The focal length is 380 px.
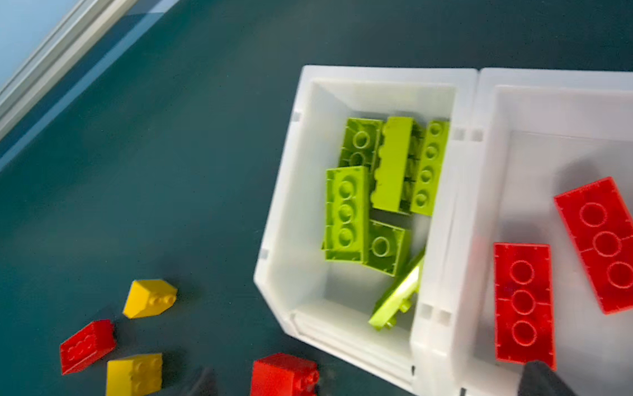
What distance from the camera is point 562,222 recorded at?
0.225 metres

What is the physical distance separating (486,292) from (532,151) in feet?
0.308

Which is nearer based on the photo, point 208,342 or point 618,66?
point 618,66

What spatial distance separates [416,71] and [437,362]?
0.149 meters

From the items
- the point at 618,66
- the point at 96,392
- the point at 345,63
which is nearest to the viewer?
the point at 618,66

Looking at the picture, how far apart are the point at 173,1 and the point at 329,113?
0.341 m

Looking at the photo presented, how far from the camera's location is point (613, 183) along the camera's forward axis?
7.60 inches

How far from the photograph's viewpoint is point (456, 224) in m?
0.188

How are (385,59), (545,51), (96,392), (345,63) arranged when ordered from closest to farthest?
(545,51) → (385,59) → (345,63) → (96,392)

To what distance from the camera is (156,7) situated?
1.622 ft

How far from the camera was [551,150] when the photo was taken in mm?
233

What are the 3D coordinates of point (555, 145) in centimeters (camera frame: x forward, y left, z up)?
(23.1, -15.8, 3.3)

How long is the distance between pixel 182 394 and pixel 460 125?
0.169 meters

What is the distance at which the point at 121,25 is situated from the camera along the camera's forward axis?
0.503 m

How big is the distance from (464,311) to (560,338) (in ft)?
0.255

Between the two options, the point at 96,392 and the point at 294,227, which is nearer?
the point at 294,227

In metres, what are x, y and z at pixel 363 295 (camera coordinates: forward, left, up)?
(0.294, -0.038, -0.069)

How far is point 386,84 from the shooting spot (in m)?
0.223

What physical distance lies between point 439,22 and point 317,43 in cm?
11.8

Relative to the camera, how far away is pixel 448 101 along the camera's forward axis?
0.219 metres

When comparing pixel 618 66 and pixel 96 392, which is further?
pixel 96 392

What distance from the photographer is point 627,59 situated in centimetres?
21.5

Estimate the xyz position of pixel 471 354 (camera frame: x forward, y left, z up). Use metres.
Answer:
(0.238, -0.100, -0.093)
